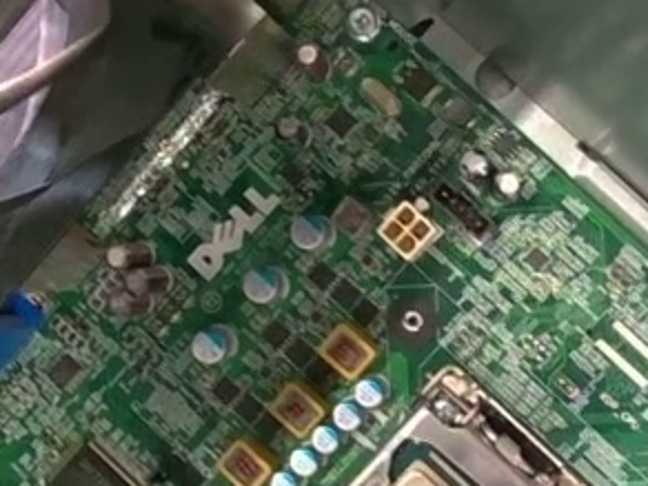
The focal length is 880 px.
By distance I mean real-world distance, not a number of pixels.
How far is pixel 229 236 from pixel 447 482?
0.257 ft

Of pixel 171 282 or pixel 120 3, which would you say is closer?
pixel 120 3

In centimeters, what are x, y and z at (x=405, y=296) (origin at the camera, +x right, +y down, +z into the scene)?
(1.9, 1.3, 20.8)

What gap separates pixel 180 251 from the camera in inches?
8.65

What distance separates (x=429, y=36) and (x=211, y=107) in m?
0.055

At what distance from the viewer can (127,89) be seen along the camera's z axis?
0.158 meters

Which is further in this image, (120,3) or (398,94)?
(398,94)

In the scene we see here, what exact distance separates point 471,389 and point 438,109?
0.066m

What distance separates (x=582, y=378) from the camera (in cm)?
19.8

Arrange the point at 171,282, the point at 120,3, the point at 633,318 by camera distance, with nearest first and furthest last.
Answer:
the point at 120,3
the point at 633,318
the point at 171,282

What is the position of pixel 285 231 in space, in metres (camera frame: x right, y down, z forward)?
(-0.009, -0.002, 0.214)

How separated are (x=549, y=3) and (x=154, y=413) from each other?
13.8 centimetres

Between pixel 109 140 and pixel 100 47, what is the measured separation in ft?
0.067

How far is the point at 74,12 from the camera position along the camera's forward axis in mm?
151

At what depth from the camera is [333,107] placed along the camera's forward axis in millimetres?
213

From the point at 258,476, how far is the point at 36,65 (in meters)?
0.104

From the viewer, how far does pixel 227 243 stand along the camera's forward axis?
21.8 cm

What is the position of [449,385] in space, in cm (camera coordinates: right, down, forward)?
(2.9, 3.3, 20.2)

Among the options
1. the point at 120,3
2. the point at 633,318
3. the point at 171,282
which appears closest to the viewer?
the point at 120,3

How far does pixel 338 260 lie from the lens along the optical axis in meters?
0.211

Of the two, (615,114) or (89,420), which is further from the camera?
(89,420)

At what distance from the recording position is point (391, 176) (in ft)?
0.685

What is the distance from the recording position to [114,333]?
0.222m
